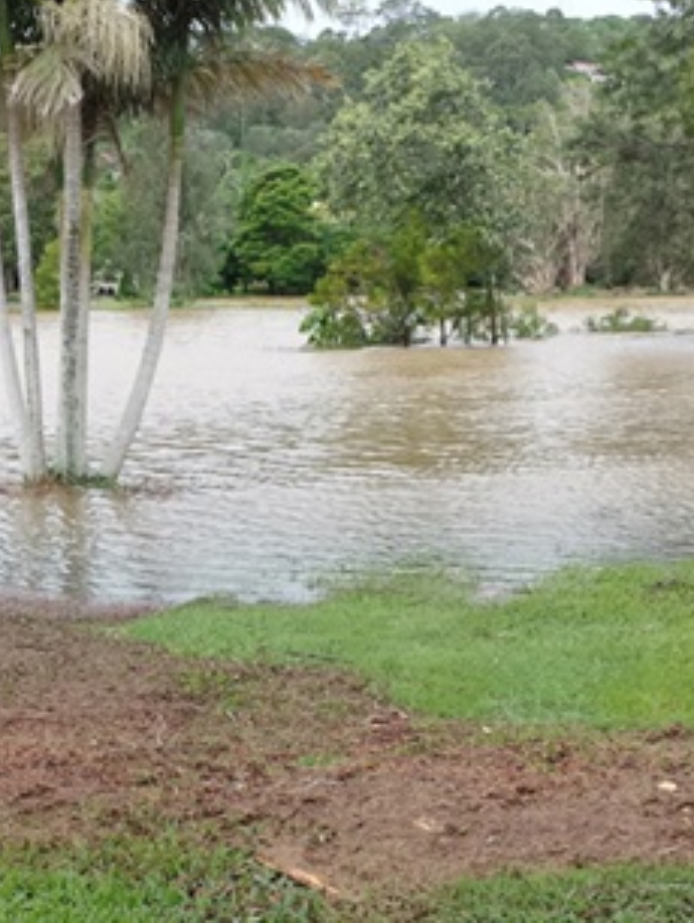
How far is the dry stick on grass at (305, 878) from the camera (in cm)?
485.9
